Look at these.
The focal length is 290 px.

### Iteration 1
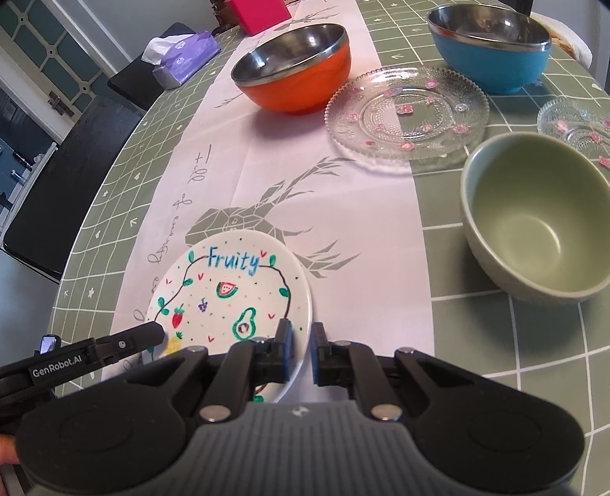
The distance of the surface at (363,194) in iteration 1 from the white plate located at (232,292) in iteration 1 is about 0.114 meters.
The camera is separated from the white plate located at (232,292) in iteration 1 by 0.187 meters.

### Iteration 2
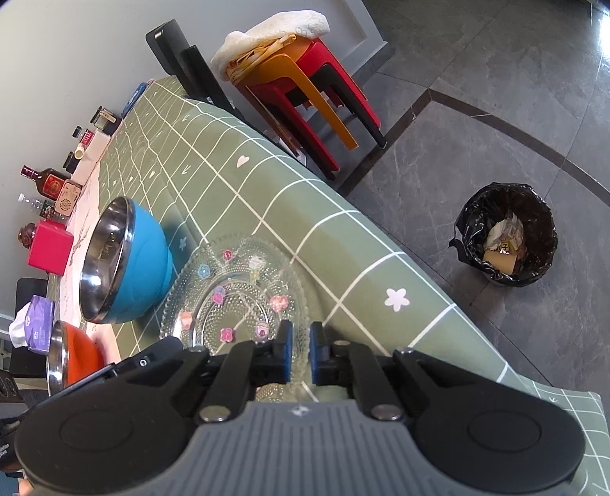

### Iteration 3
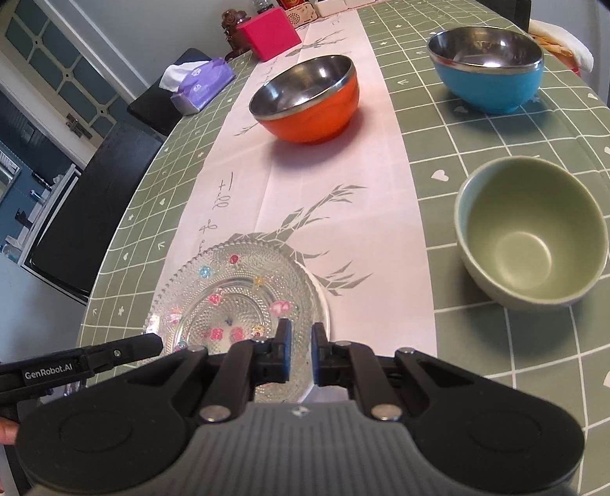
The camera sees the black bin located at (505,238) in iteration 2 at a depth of 0.608 meters.
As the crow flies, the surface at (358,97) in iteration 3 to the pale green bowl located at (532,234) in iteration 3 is 0.219 meters.

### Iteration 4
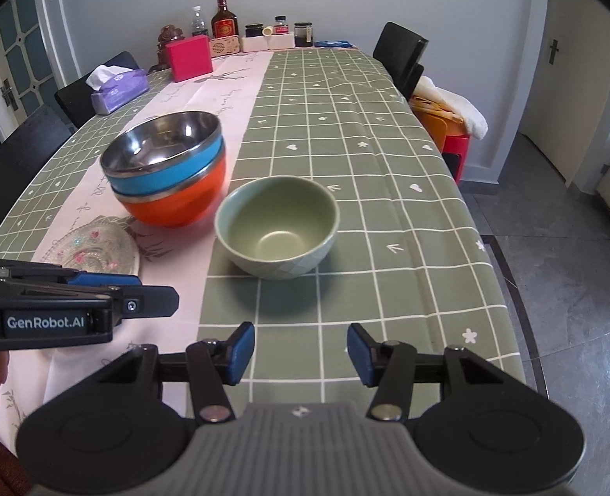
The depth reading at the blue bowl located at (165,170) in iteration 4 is 0.215 meters.
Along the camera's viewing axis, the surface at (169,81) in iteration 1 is 0.553 meters out.

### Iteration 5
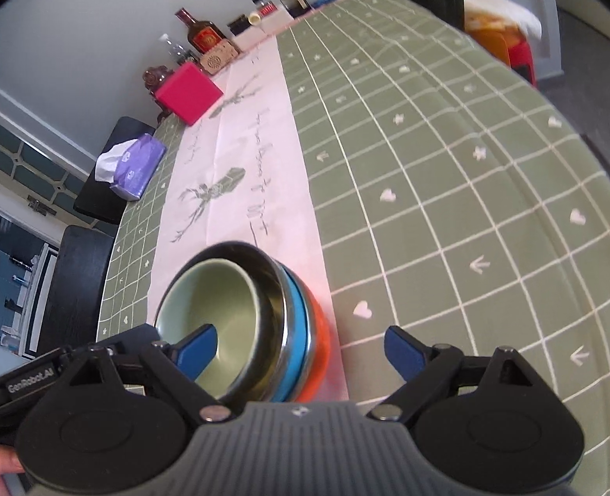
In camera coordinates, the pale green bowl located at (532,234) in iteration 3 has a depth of 0.158 meters.
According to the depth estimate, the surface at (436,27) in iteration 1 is 0.183 meters from the camera.
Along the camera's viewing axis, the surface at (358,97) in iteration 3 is 0.281 meters out.
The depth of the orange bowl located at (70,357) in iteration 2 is 0.248 meters.
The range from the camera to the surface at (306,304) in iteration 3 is 0.166 meters.
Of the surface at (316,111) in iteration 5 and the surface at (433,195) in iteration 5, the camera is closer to the surface at (433,195) in iteration 5.
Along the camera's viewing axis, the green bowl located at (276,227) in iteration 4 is 0.275 meters out.
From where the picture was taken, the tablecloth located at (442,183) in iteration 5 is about 0.231 meters away.
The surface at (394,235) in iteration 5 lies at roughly 0.236 meters from the camera.
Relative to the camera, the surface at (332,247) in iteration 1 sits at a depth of 0.194 meters.
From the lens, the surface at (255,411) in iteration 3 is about 0.055 meters away.
